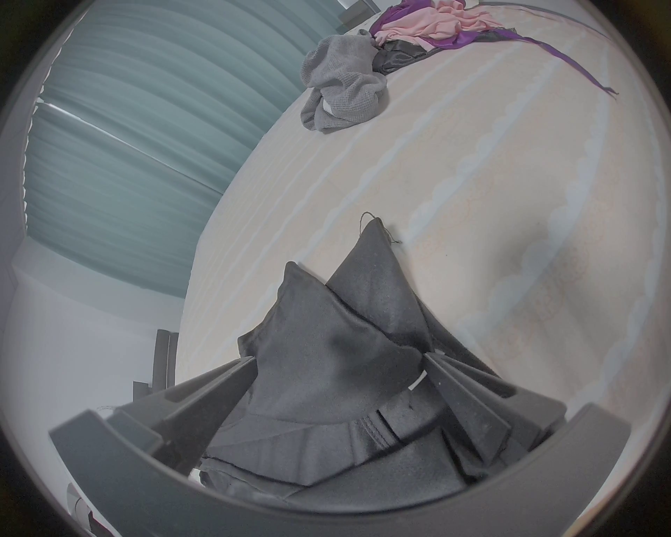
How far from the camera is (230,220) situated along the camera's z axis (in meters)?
0.541

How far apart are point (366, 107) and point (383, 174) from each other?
0.403ft

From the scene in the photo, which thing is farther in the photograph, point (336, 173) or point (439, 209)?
point (336, 173)

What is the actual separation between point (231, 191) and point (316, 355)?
1017 millimetres

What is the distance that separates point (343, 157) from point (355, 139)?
3.4 cm

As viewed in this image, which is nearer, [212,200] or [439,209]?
[439,209]

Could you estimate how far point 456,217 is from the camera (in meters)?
0.104

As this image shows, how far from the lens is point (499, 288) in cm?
7.6

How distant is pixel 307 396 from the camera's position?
0.386 ft

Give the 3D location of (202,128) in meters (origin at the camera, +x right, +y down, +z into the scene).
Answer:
(-0.931, -0.978, 0.892)

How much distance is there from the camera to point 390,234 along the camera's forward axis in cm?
13.4

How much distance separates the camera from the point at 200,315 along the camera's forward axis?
0.450 meters

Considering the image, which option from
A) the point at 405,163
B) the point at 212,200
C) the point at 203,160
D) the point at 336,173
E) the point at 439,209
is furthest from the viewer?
the point at 212,200

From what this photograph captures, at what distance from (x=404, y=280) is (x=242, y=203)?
54.5 cm

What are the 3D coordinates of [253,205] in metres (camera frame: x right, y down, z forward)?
(-0.198, -0.152, 0.405)

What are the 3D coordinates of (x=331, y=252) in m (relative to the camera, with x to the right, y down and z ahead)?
(-0.003, -0.015, 0.170)

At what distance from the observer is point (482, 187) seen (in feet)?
0.314

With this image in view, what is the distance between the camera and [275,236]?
259 millimetres

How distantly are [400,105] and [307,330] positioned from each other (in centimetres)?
28.4

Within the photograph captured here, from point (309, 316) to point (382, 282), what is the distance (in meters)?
0.069

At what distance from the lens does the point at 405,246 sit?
12.3 centimetres

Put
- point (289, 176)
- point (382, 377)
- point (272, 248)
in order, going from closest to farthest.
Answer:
point (382, 377) < point (272, 248) < point (289, 176)
